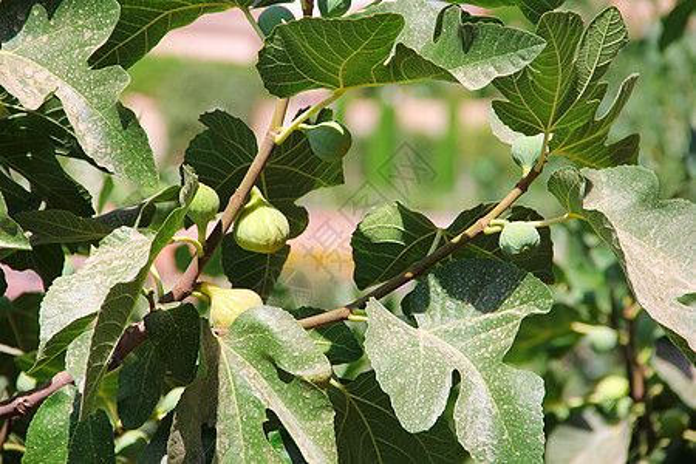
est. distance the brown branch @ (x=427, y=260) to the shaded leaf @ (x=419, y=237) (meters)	0.053
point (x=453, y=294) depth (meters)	0.821
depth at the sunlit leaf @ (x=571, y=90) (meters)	0.814
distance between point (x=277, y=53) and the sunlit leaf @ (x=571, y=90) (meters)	0.207
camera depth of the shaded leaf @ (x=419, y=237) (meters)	0.899
